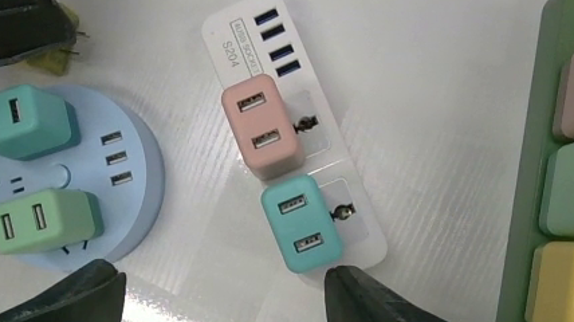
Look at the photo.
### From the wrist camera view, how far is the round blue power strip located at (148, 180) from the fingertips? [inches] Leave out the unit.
6.1

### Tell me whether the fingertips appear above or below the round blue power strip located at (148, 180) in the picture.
below

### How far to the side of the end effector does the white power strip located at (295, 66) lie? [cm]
3.6 right

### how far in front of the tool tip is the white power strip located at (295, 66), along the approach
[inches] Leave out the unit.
6.2

